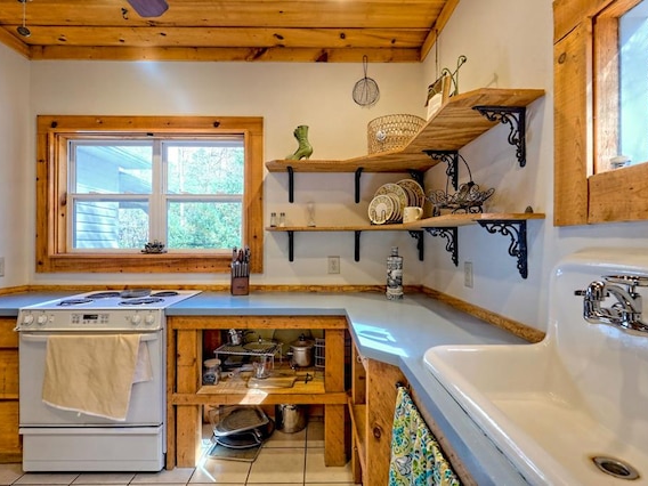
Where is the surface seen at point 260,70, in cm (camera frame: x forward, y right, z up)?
(246, -45, 122)

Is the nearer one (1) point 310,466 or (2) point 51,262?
(1) point 310,466

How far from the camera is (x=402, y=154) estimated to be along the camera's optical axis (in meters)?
1.97

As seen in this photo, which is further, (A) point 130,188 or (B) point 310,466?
(A) point 130,188

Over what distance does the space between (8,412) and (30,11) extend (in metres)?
2.28

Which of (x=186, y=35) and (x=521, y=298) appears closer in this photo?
(x=521, y=298)

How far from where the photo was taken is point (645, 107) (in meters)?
0.88

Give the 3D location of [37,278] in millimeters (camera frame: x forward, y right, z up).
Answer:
(2448, -2007, -251)

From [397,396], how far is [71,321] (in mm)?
1666

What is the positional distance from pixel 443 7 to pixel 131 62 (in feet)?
6.82

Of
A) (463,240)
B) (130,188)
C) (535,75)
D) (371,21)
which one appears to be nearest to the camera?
(535,75)

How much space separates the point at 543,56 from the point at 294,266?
1776mm

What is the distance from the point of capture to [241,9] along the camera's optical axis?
2060 mm

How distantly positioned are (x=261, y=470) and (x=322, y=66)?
8.29ft

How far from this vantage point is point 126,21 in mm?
2170

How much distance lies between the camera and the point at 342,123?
2.45 metres

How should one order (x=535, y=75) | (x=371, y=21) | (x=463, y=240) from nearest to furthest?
(x=535, y=75), (x=463, y=240), (x=371, y=21)

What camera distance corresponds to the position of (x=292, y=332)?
7.81 feet

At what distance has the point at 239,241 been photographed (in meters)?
2.55

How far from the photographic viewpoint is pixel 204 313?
1838mm

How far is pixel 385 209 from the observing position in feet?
7.24

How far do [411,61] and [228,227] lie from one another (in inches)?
69.0

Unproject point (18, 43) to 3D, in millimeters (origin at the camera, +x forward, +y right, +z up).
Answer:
(2352, -2051, 1338)
